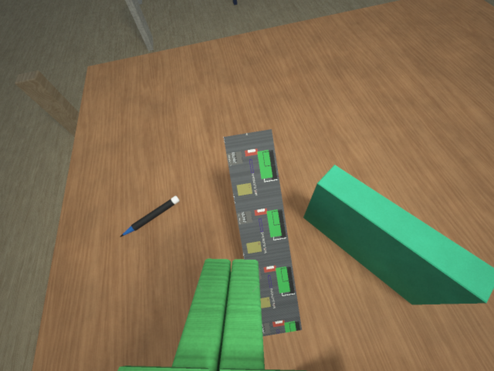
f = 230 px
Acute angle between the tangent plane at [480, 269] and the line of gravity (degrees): 90
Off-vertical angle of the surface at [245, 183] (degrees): 57
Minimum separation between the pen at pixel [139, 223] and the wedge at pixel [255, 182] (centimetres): 8.1
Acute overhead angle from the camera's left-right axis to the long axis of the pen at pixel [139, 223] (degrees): 37
